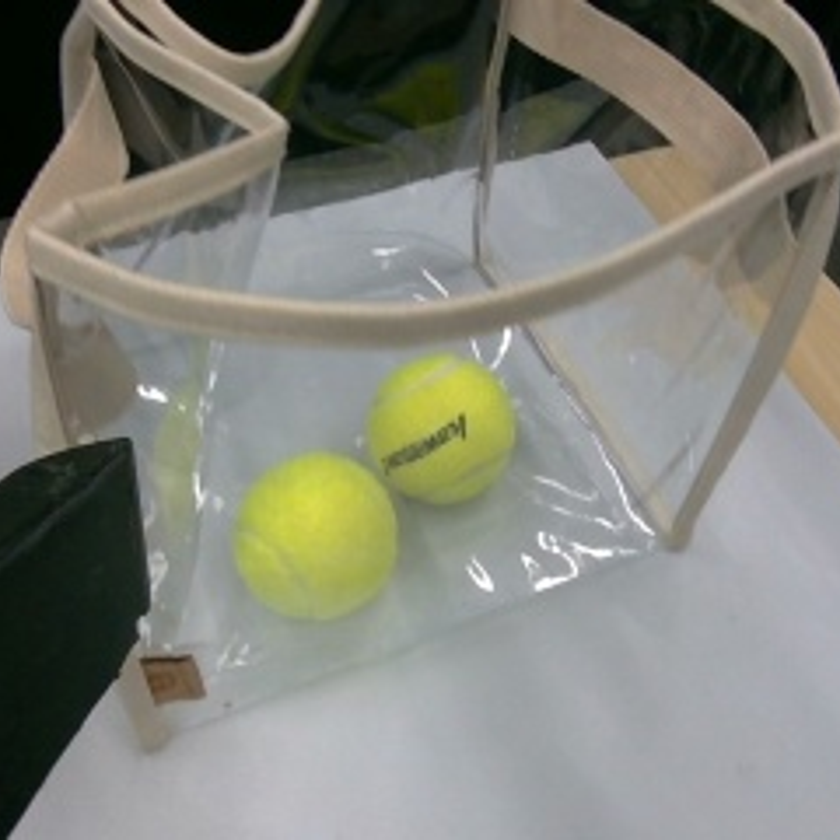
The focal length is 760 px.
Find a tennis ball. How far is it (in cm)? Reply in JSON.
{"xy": [316, 516], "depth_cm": 28.9}
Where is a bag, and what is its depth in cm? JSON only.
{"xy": [309, 236], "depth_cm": 45.7}
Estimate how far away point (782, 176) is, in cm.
18.5
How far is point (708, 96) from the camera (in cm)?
29.2
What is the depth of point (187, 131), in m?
0.255
